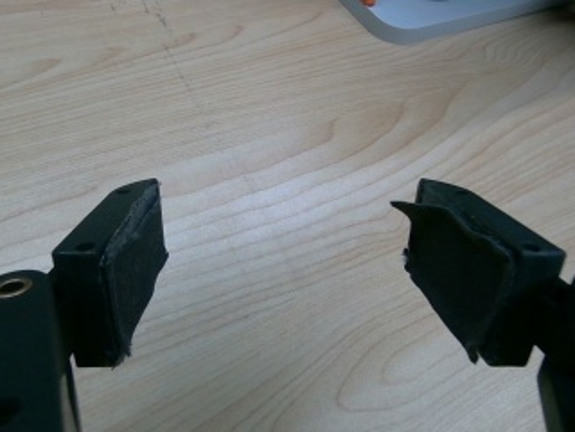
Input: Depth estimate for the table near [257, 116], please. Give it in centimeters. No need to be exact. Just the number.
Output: 22
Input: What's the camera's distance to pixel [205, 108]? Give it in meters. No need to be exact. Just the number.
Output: 0.22
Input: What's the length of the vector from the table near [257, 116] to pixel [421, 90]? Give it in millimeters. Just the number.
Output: 112
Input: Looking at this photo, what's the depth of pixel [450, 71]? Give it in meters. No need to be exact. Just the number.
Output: 0.27
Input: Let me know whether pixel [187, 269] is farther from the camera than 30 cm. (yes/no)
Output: no
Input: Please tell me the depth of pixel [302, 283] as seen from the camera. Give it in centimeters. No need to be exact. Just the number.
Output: 17
